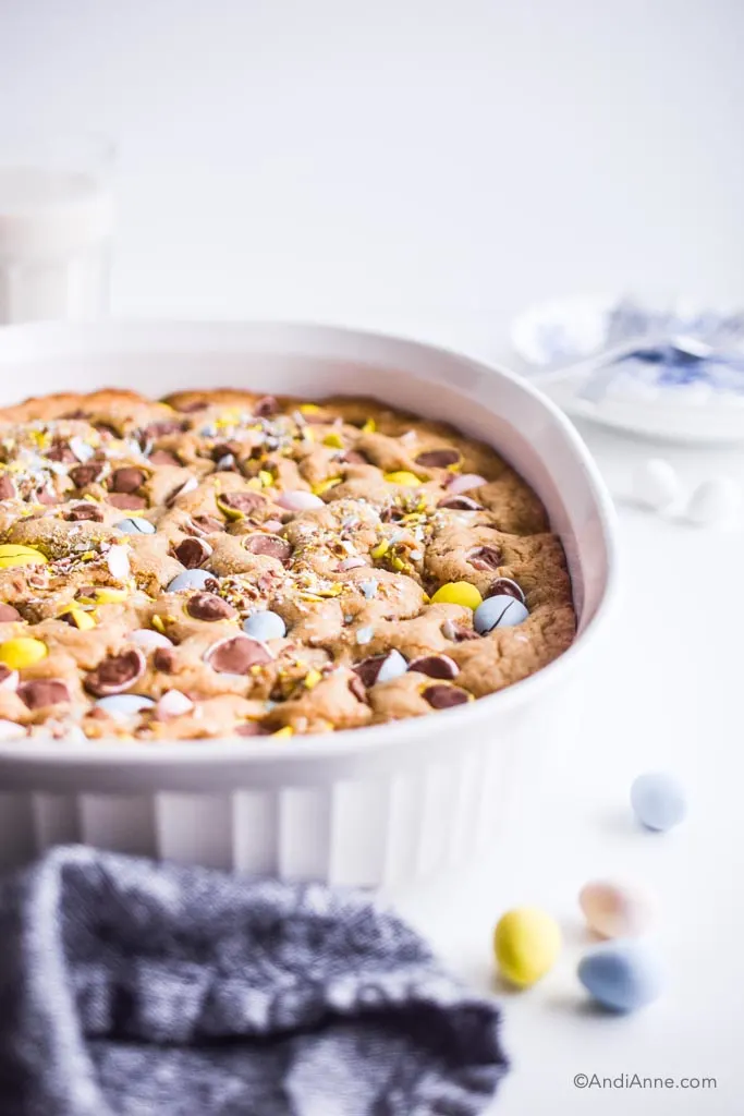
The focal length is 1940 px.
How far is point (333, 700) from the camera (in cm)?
55.8
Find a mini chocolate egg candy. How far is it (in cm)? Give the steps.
Location: (621, 975)
Edge pixels: (578, 967), (662, 984)
Apparent span = √((662 - 578)² + (984 - 967)²) = 86 px
True span ≈ 2.2 cm
Depth = focal length · true span / apparent span = 1940 · 2.2 / 86 = 49.6 cm
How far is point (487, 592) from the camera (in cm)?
63.8
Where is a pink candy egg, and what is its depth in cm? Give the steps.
Location: (614, 909)
Edge pixels: (578, 896), (650, 921)
Apparent span = √((650 - 578)² + (921 - 896)²) = 76 px
True span ≈ 2.1 cm
Depth = focal length · true span / apparent span = 1940 · 2.1 / 76 = 53.6 cm
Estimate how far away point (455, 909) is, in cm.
54.4
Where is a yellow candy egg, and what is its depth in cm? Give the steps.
Location: (525, 944)
Edge pixels: (519, 986), (532, 908)
Apparent span = √((532 - 519)² + (986 - 908)²) = 79 px
True span ≈ 2.1 cm
Depth = focal length · true span / apparent span = 1940 · 2.1 / 79 = 51.6 cm
